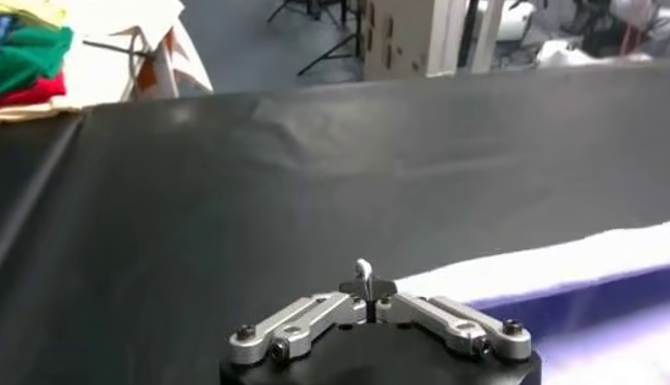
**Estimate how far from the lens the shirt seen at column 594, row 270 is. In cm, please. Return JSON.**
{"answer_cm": 30.2}

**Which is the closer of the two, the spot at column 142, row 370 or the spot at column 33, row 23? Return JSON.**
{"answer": "spot at column 142, row 370"}

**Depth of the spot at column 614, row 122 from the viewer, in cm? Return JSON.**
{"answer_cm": 49.4}

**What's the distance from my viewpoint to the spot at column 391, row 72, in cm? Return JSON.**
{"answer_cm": 167.1}

